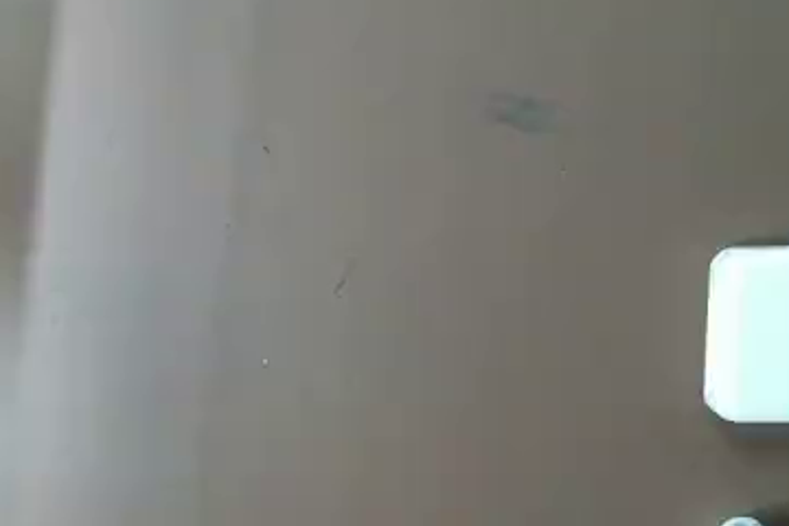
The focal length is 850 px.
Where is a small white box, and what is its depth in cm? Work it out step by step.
Location: (781, 334)
Edge pixels: (781, 246), (781, 421)
Apparent span = 421 - 246 = 175 px
Actual span ≈ 10.8 cm
Depth = focal length * actual span / apparent span = 850 * 10.8 / 175 = 52.5 cm
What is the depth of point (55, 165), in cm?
56.6
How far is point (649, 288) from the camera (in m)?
0.545
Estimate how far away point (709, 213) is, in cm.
53.4
